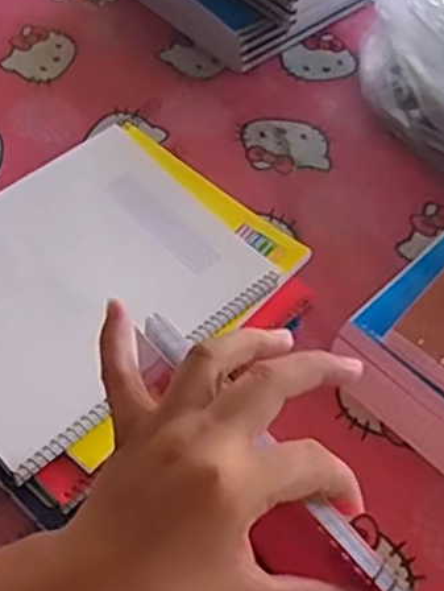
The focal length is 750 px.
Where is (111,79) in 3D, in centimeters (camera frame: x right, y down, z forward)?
(-11.3, -22.0, 74.3)

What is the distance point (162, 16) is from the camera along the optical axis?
806mm

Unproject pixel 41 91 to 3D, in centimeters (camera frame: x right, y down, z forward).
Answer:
(-18.1, -20.4, 72.4)

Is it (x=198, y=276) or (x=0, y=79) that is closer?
(x=198, y=276)

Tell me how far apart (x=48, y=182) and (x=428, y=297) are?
0.979 ft

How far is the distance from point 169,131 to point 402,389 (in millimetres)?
326

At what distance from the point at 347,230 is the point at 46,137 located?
0.288 m

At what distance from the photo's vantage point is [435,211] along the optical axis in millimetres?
691

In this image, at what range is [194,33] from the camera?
783 millimetres

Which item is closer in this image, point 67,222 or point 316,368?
point 316,368

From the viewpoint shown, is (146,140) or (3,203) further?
(146,140)

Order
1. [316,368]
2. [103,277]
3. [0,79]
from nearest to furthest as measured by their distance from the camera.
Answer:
1. [316,368]
2. [103,277]
3. [0,79]

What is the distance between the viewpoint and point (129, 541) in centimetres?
26.9

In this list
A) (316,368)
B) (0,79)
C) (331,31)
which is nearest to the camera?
(316,368)

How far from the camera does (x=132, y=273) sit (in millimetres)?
551

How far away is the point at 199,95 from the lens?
2.459 feet

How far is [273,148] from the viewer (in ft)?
2.342

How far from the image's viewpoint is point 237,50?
2.459 ft

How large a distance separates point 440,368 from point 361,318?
0.063 meters

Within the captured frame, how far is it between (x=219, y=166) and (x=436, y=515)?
34.0cm

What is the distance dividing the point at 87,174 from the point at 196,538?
15.41 inches

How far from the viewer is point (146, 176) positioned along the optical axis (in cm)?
61.6

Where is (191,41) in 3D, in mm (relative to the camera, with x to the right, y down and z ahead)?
(-33, -272, 789)
